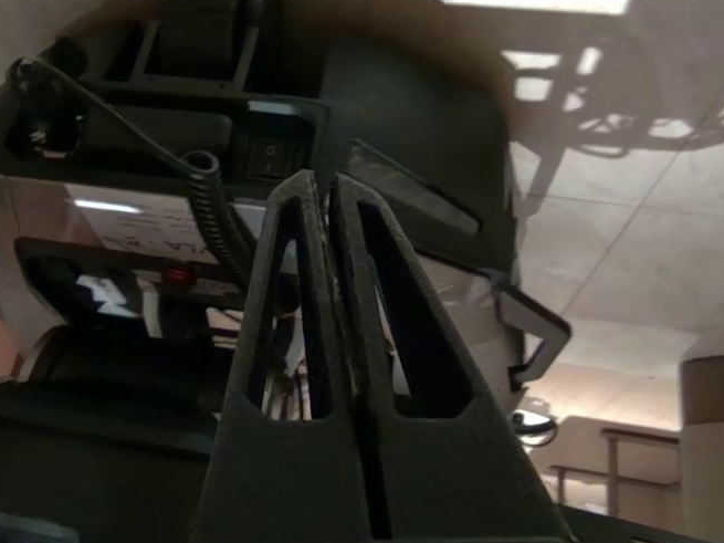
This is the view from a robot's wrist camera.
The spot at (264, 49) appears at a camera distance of 503 mm.
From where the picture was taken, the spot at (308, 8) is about 597 mm away.
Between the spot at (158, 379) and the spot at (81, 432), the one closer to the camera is the spot at (81, 432).
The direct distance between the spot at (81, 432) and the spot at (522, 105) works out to 496 mm.
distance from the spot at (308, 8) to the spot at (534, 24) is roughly 186 mm
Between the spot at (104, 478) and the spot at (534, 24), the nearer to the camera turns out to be the spot at (104, 478).
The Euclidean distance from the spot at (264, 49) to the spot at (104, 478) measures 310 mm.
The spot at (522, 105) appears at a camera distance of 686 mm.
